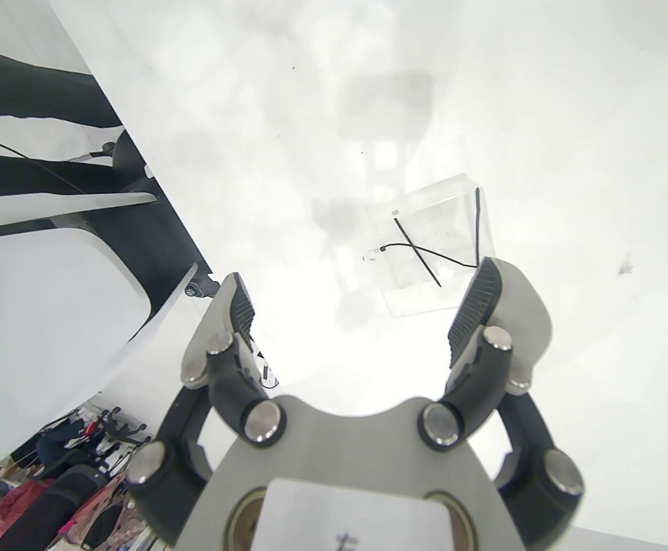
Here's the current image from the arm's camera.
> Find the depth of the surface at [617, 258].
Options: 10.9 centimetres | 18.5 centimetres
18.5 centimetres
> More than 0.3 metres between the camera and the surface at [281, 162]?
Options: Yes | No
No
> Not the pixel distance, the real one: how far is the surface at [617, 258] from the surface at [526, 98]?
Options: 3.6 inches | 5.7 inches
5.7 inches
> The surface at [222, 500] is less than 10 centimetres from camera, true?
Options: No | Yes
Yes
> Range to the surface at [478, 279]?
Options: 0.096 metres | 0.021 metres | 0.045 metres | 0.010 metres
0.096 metres
